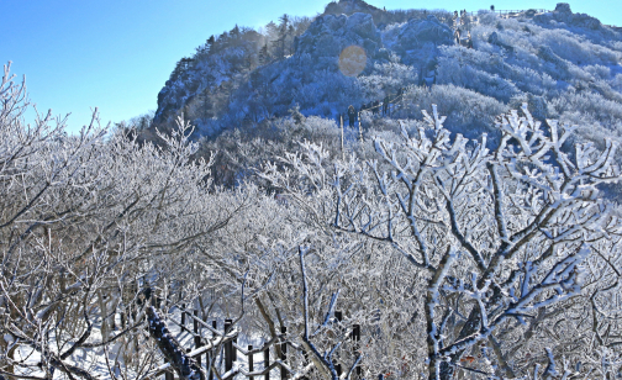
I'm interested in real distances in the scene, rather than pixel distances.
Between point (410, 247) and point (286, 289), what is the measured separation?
2.47 m

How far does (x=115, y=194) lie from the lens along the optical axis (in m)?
7.74

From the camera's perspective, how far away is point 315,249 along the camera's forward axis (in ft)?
26.9

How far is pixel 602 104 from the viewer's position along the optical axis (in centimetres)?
5778

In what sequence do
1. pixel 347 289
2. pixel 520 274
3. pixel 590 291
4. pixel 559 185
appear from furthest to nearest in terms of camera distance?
pixel 347 289 > pixel 590 291 > pixel 520 274 > pixel 559 185

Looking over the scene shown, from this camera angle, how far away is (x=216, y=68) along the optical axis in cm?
7472

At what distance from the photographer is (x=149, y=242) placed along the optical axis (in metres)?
8.08

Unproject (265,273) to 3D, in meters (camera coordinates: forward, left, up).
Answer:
(6.74, 0.73, -1.33)

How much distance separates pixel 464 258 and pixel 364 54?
68.0m

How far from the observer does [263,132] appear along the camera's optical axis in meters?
43.0

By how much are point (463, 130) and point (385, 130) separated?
8780 millimetres

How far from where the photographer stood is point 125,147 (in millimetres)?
10751

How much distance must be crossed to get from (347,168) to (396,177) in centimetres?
260

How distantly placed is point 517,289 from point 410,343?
3449mm

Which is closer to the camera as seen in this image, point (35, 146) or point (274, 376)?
point (35, 146)

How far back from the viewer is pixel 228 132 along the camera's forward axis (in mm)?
47037

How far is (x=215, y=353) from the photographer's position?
8.05 ft

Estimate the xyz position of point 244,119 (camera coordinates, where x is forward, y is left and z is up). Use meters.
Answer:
(55.91, 8.83, 9.45)

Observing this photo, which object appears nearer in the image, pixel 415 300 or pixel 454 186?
pixel 454 186

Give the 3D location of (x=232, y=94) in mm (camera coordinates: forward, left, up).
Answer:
(63650, 11944, 14532)

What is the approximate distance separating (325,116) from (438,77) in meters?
19.8

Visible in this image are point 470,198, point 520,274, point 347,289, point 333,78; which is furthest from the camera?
point 333,78

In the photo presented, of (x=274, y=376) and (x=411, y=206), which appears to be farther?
(x=274, y=376)
